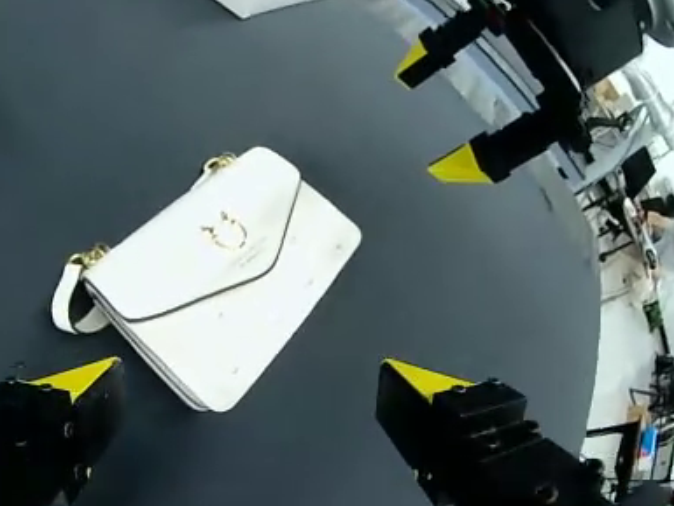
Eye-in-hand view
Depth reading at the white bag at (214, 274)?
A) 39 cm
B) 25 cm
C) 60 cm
B
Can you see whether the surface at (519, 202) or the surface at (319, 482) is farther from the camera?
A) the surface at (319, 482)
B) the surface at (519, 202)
B
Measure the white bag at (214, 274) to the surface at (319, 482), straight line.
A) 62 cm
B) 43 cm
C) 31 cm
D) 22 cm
D
